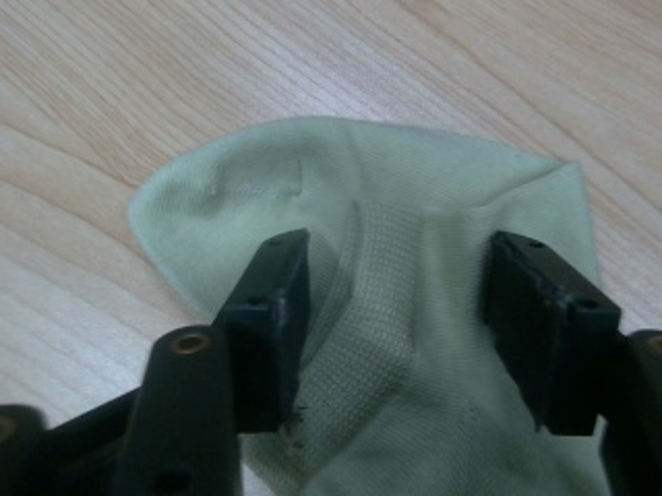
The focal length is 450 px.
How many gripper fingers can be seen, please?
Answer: There are two gripper fingers in view.
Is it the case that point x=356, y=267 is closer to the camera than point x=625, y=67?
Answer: Yes.
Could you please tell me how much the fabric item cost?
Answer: Sorry, the photo can't show that.
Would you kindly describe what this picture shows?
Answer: A black two-fingered gripper is positioned over a piece of pale green fabric lying on a light surface with a wood-grain pattern.
